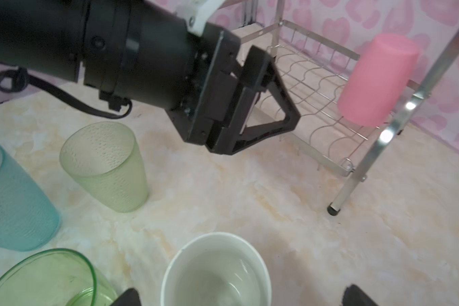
Query: From this camera angle, which side of the light-blue mug should you avoid searching to find the green cup located at <53, 292>: left or right?
Result: right
Query: To slide the light-blue mug toward the green cup located at <53, 292>, which way do I push it, right or left, from the camera's view?
Result: left
Query: Suppose someone nudged the pink cup located at <375, 86> closer to the gripper. In the camera's view, would it shift right or left?
Result: left
Query: To move the pink cup located at <375, 86> off the picture by the shortest route, should it be slid left or right?
Result: right
